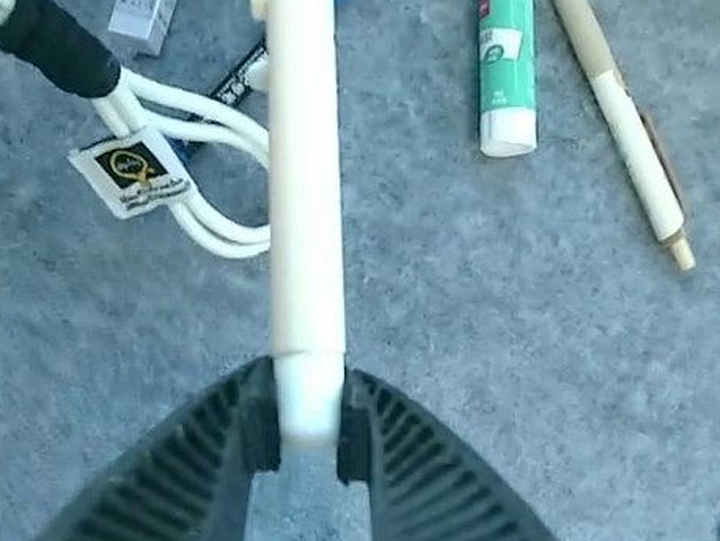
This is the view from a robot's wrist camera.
Give an estimate of the distance between the pen at pixel <301, 107> and the spot at pixel <492, 191>. (Unit: metres) Just the number.
Answer: 0.147
How far is the pen at pixel <301, 107> from me, looking through this camera, in metres? Just the number.
Answer: 0.127
Please compute the straight-line distance between the spot at pixel <162, 448> and the spot at pixel <462, 412>. (Unit: metres) Just the number.
Answer: 0.167
Estimate the depth separation of the spot at pixel <462, 412> relative to the spot at pixel <162, 448>. (Unit: metres) Just the number.
Answer: 0.152
distance camera the spot at pixel <492, 191>
(Unit: metres) Just the number.
Answer: 0.261
What's the as-the-crow-flies distance from the spot at pixel <698, 346> to the spot at pixel <194, 304>, in metres? Just the number.
Answer: 0.183
